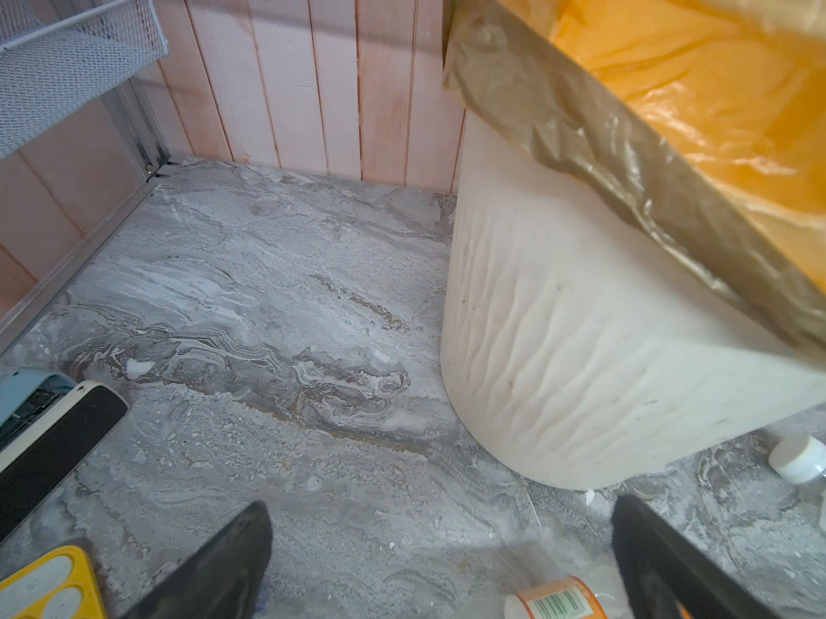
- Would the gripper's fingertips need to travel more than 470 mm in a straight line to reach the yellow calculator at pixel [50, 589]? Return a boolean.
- false
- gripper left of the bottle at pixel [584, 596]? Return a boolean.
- true
